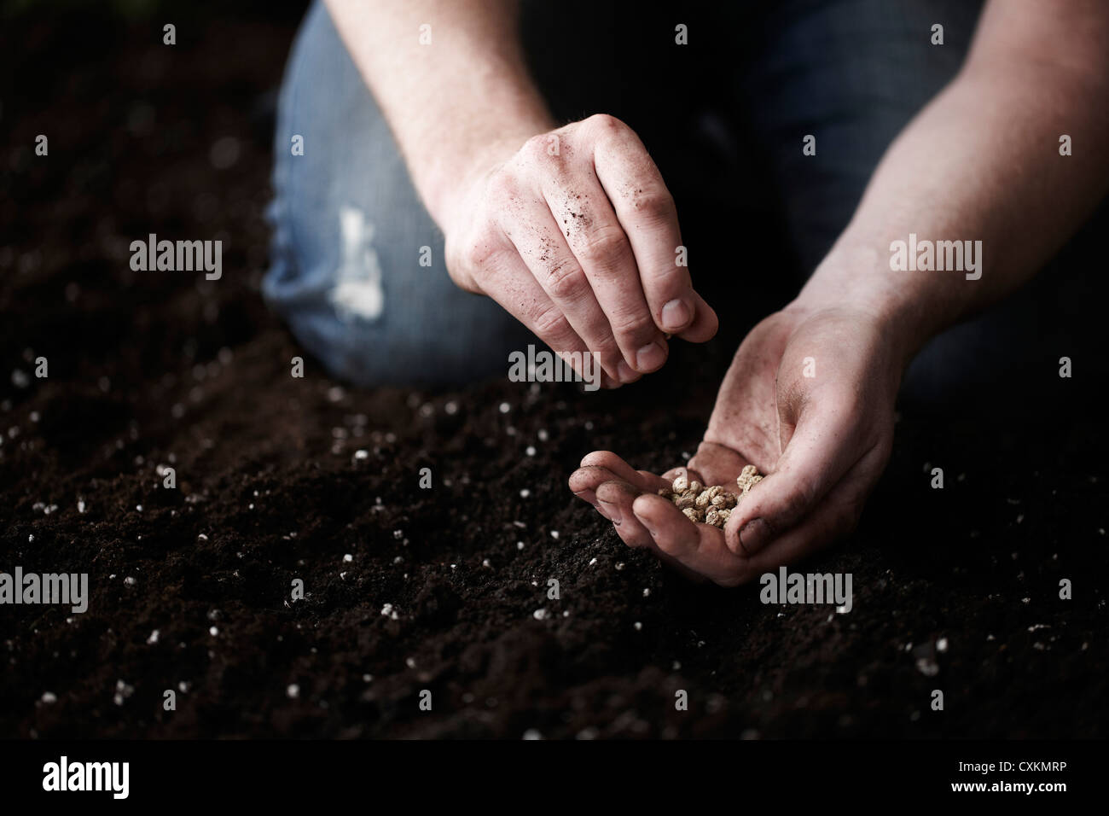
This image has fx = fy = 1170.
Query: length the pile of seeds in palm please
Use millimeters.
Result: 46 mm
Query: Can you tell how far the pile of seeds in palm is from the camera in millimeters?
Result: 525 mm
